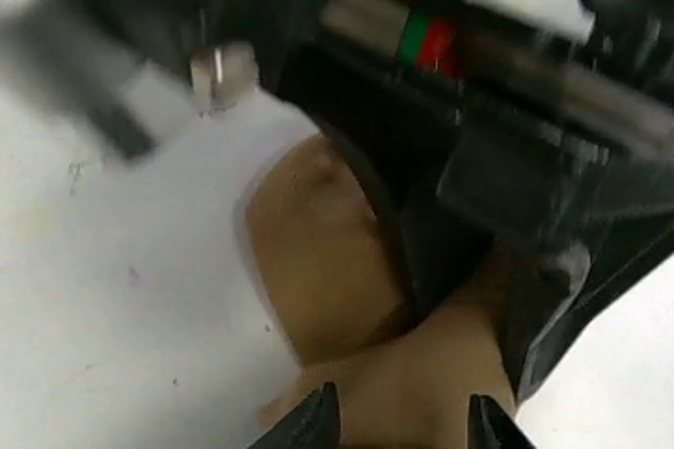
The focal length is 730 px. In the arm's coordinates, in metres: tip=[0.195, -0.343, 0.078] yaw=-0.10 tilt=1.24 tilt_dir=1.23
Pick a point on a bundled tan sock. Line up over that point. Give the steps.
Bundled tan sock: pixel (406, 382)
Where the gripper would land: (277, 438)
Gap right in the image ≈ 0.016 m
Gap up in the image ≈ 0.011 m
Image right, in the arm's axes = (cos(yaw), sin(yaw)) = (cos(-0.10), sin(-0.10)) = (0.995, -0.100)
Image up, in the arm's axes = (-sin(yaw), cos(yaw)) = (0.100, 0.995)
Move = gap right × image right + gap up × image up = 0.016 × (0.995, -0.100) + 0.011 × (0.100, 0.995) = (0.017, 0.009) m
Goal = tip + move = (0.195, -0.343) + (0.017, 0.009) = (0.212, -0.334) m
Distance to move = √(0.017² + 0.009²) = 0.019 m
Lined up before the move (within 0.02 m)? 0.019 < 0.02, so yes
